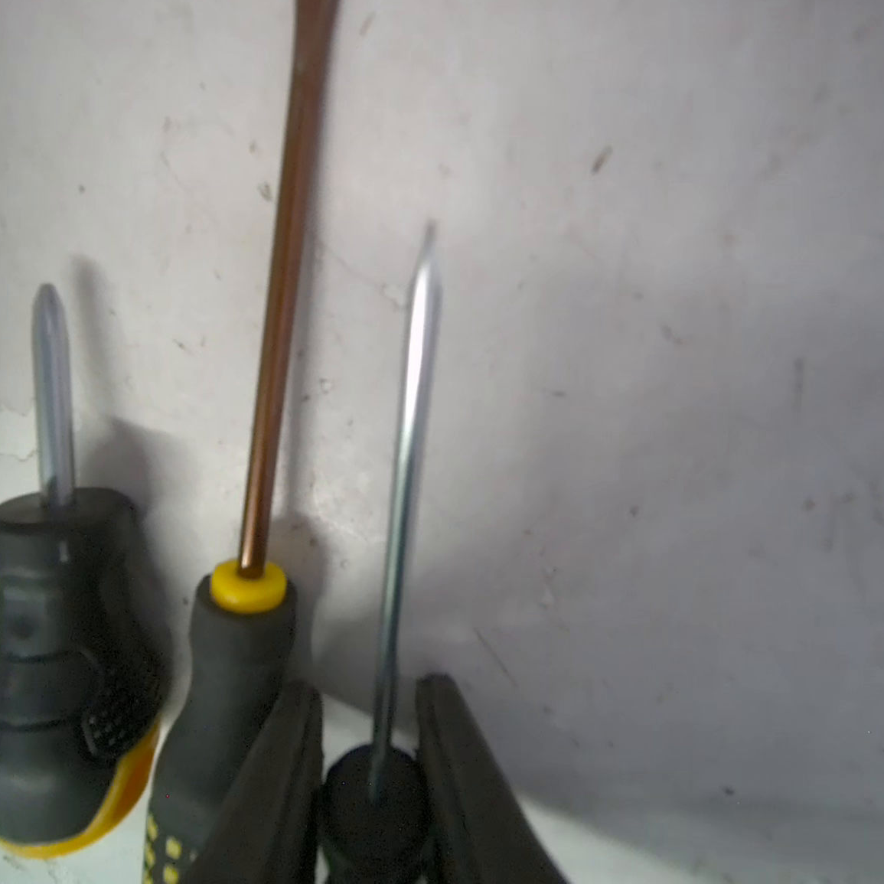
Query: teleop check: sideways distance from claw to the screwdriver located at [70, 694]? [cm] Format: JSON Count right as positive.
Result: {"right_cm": -5.4}
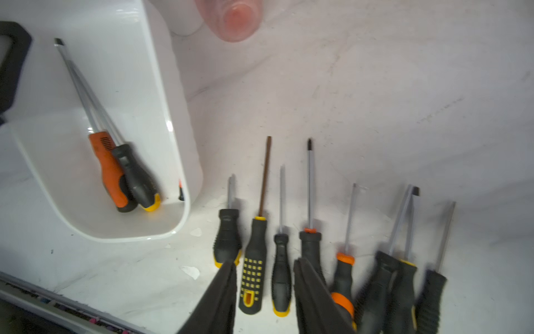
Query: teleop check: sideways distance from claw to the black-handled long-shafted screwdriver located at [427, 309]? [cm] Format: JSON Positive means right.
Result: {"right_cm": 15.4}
